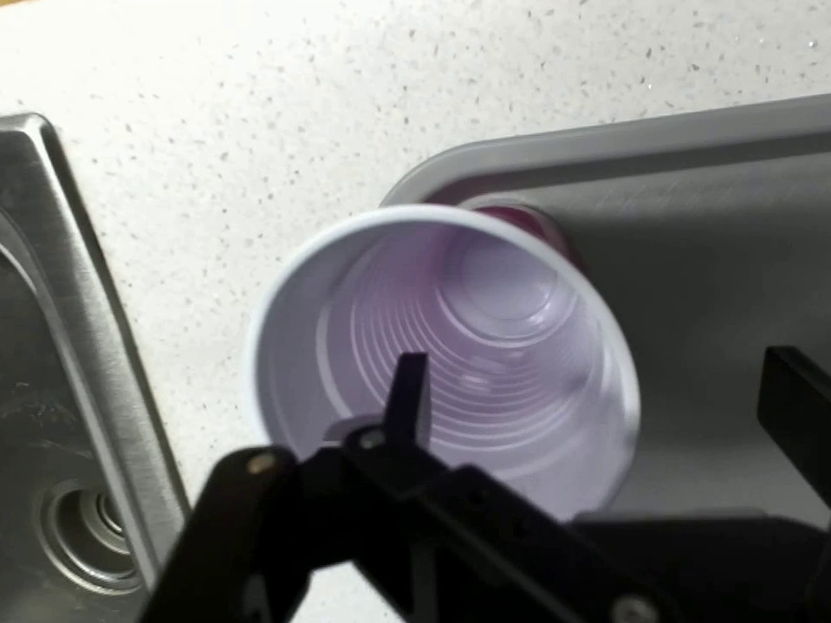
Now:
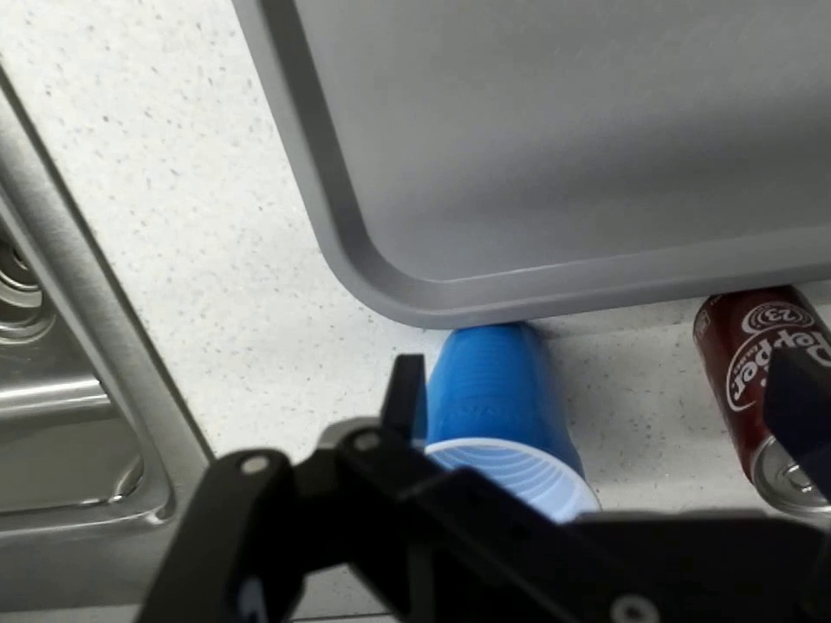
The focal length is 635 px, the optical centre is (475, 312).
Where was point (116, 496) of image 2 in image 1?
out of view
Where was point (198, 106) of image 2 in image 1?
hidden
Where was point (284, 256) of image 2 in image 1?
out of view
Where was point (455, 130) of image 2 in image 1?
hidden
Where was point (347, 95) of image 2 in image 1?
hidden
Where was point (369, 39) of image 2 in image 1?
hidden
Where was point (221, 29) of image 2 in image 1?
hidden
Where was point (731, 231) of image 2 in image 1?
out of view
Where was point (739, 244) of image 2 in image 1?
out of view
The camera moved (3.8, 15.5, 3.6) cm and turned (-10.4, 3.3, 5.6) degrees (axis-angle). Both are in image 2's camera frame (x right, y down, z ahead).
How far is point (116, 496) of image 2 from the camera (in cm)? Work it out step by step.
In image 1: out of view, so can't triangulate
Depth ≈ 43.6 cm
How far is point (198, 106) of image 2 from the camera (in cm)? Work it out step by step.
In image 1: hidden, so can't triangulate
Depth ≈ 29.3 cm
